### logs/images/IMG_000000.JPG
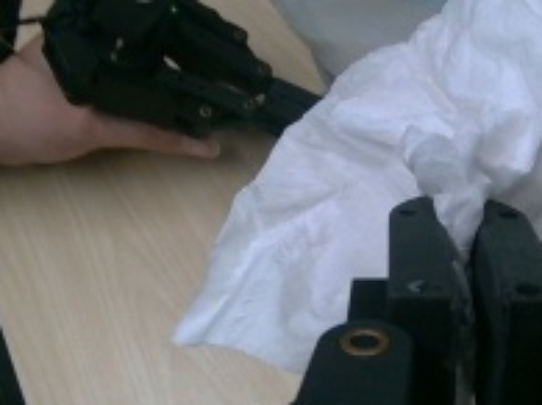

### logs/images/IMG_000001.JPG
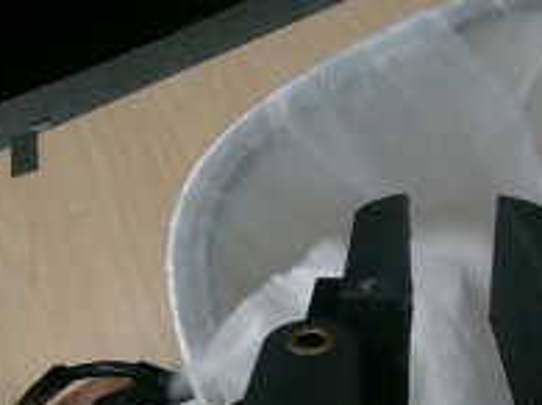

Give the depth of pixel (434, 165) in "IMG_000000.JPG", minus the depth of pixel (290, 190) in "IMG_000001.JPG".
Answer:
-11.1 centimetres
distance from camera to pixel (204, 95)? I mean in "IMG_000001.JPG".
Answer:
55.6 centimetres
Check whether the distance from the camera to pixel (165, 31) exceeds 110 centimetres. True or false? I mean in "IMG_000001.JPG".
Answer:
true
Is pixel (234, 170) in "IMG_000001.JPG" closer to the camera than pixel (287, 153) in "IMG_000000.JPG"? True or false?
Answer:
false
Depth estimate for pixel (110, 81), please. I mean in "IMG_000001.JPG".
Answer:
145.4 centimetres
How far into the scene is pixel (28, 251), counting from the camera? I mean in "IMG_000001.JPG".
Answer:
50.6 centimetres
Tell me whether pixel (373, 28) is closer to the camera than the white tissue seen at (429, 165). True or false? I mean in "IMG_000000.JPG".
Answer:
false
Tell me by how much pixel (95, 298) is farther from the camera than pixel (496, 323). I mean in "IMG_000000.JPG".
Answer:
25.9 centimetres
